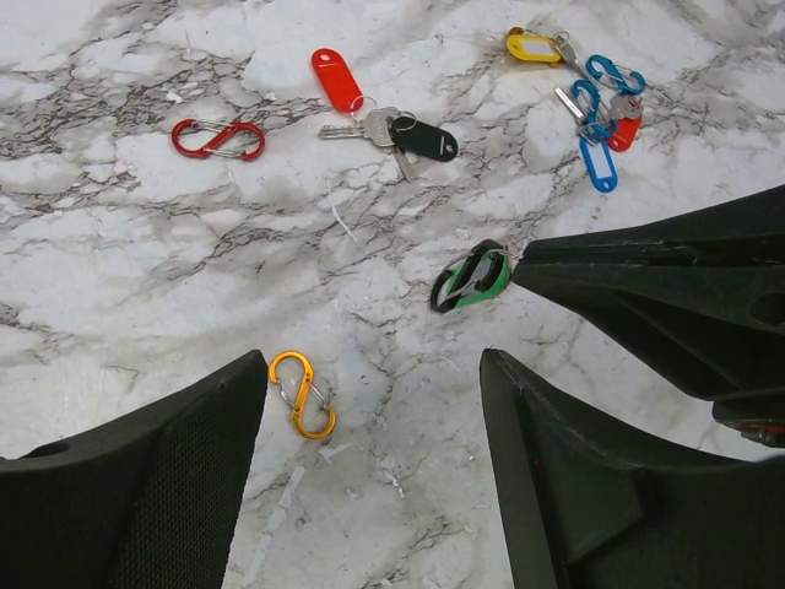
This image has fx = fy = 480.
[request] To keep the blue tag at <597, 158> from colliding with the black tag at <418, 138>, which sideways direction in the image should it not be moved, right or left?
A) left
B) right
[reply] A)
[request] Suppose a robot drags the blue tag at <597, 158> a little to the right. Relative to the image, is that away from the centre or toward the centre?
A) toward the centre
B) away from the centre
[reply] B)
